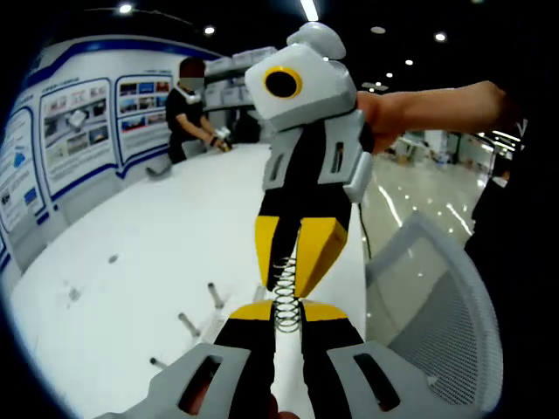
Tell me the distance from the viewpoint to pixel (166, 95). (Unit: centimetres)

179.5 cm

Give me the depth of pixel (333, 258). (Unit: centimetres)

10.2 cm

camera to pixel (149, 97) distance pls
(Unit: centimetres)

154.8 cm

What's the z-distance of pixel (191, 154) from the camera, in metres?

1.352 m

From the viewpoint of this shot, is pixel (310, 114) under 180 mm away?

yes

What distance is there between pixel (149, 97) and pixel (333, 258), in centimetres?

270.4 cm

